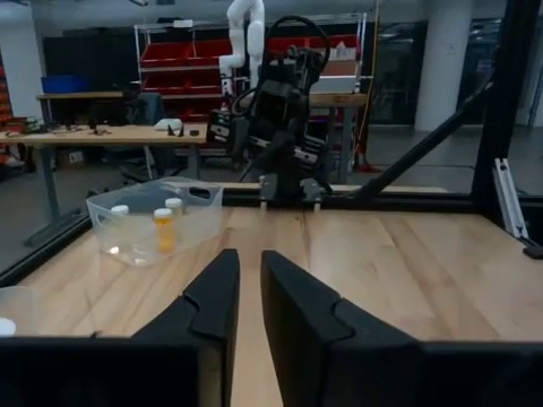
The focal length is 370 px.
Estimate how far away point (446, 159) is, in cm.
386.1
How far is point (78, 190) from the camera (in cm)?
370.7
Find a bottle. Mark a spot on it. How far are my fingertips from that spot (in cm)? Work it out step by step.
Where the fingertips would meet: at (256, 271), depth ≈ 11.0 cm
Bottle: at (163, 214), depth ≈ 54.8 cm
Ahead = object depth − fingertip depth = 54.8 − 11.0 = 43.8 cm
Right of the fingertips ≈ -9.8 cm
Down from the fingertips ≈ -0.9 cm
Total distance = √(ahead² + right² + down²) = √(43.8² + (-9.8)² + (-0.9)²) = 44.9 cm
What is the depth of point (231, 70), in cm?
247.5
